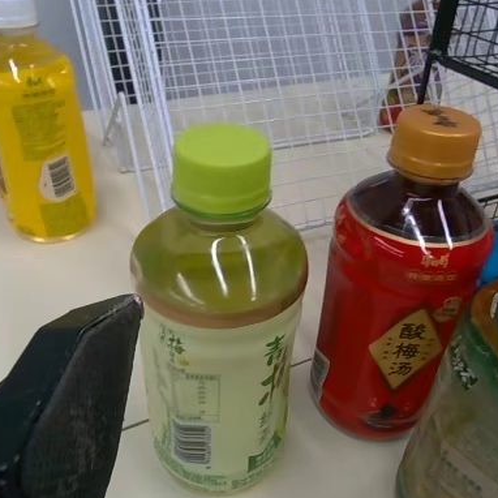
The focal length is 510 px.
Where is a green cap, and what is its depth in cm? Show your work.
Pixel: (223, 159)
Endpoints: (174, 168), (270, 168)
Size in pixels = 270 - 174 = 96 px
True size ≈ 2.9 cm
Depth = focal length · true size / size in pixels = 510 · 2.9 / 96 = 15.4 cm
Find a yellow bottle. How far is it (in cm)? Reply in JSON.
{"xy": [22, 81], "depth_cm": 30.1}
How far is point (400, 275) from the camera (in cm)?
19.0
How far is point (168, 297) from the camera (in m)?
0.166
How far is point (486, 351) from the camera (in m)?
0.152
